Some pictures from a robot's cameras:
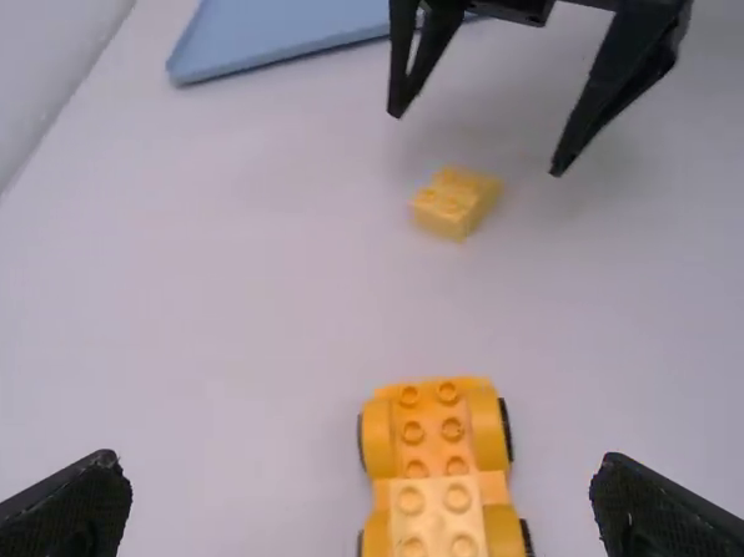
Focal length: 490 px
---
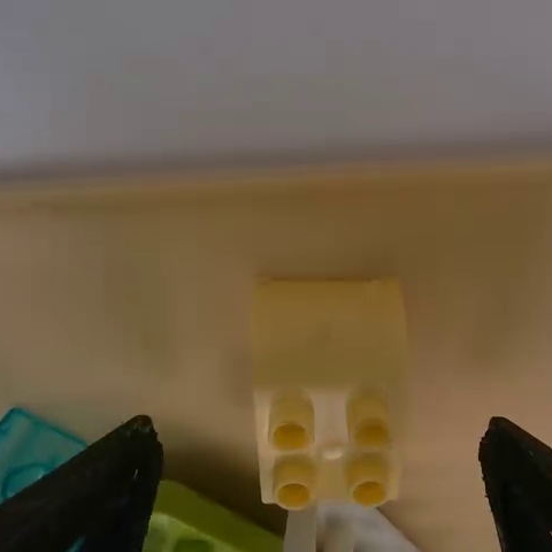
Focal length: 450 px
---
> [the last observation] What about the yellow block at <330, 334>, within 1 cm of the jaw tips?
no
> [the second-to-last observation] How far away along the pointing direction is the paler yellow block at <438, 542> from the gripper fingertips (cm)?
3.9
